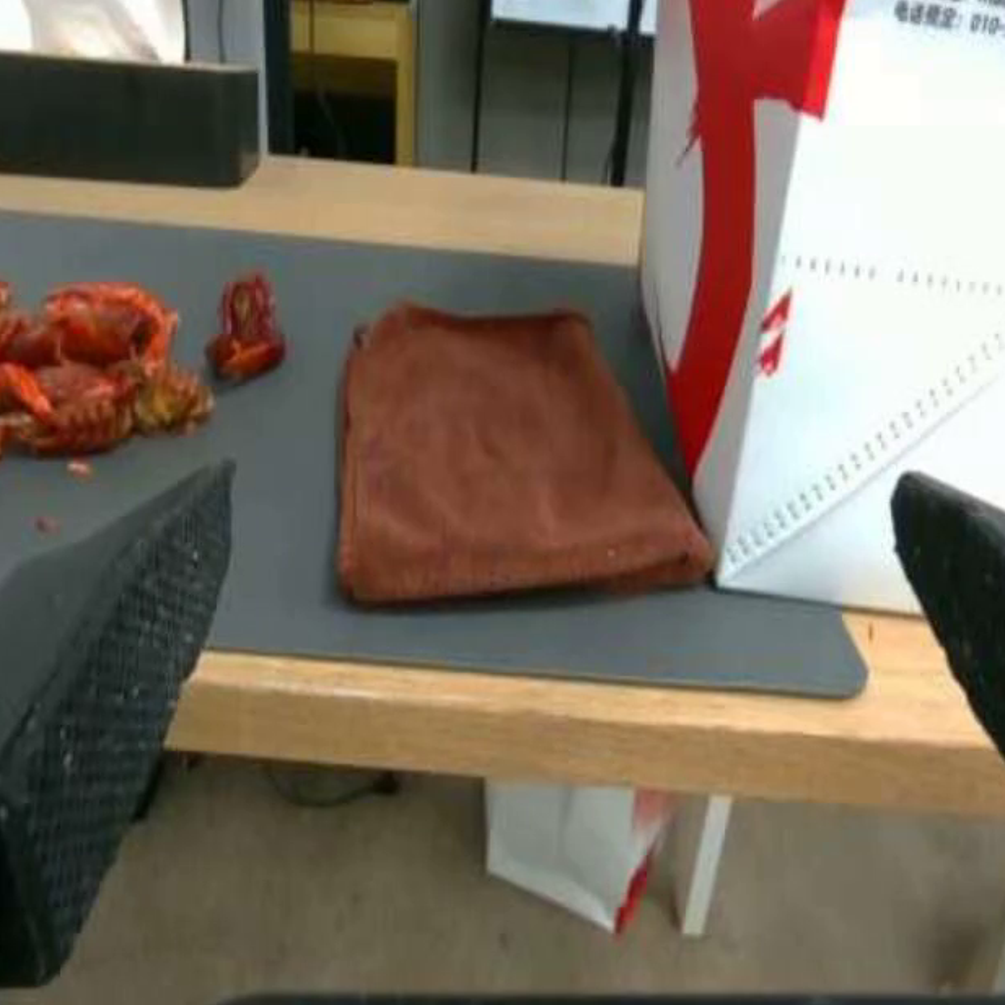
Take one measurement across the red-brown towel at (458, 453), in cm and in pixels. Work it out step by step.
Actual size ≈ 13.6 cm
Edge pixels: (341, 453), (653, 453)
Apparent size = 653 - 341 = 312 px
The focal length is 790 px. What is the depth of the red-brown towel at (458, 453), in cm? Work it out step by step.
Distance from the camera = focal length · actual size / apparent size = 790 · 13.6 / 312 = 34.4 cm
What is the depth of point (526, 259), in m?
0.65
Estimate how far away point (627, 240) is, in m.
0.72
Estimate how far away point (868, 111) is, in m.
0.25
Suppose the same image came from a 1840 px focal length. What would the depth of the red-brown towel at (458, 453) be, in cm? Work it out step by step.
Distance from the camera = focal length · actual size / apparent size = 1840 · 13.6 / 312 = 80.2 cm
